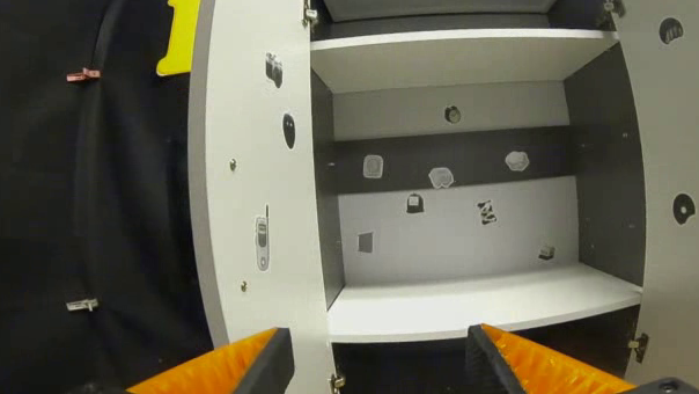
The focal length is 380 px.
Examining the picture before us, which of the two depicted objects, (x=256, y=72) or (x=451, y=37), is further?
(x=451, y=37)

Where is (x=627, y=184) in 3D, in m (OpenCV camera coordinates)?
(0.437, -0.008, 0.465)

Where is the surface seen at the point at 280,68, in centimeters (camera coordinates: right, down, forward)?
(-7.5, -15.1, 36.6)

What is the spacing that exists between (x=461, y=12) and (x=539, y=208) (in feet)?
1.670

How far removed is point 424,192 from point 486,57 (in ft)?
1.058

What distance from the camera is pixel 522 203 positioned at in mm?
705

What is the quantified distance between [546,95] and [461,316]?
0.547 metres

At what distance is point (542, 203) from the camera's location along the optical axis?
27.54 inches

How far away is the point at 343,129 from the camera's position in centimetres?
73.9

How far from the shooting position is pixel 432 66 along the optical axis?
593mm

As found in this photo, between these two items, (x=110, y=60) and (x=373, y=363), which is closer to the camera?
(x=373, y=363)

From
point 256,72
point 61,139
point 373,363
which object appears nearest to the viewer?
point 256,72

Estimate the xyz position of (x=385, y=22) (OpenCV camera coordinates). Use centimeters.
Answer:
(7.4, -42.3, 71.1)

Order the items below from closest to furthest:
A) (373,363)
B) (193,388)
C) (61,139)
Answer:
(193,388) → (373,363) → (61,139)

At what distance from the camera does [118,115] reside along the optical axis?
35.83 inches

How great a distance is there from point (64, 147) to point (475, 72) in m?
1.067

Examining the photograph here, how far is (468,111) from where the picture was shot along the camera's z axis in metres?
0.707

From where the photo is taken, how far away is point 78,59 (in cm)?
82.6

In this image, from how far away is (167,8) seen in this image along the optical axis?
0.922 metres

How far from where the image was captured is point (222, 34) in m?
0.237

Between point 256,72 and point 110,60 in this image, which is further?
point 110,60

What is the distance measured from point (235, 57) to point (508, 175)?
0.613 meters
